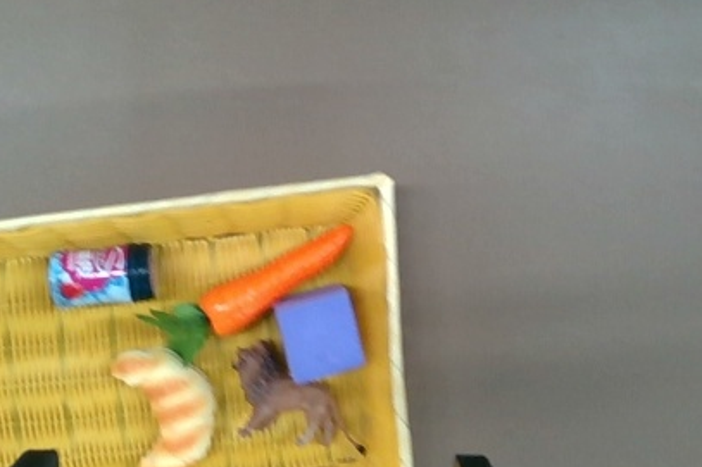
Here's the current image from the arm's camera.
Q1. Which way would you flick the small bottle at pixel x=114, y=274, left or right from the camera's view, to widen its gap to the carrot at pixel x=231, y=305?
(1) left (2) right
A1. 1

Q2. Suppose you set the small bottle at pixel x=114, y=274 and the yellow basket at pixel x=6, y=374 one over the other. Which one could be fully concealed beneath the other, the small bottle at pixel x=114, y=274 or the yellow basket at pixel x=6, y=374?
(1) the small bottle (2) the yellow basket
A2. 1

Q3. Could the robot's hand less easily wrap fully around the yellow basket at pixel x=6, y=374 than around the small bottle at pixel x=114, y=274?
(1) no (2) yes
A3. 2

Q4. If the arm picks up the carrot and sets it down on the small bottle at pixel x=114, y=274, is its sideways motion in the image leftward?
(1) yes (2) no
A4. 1

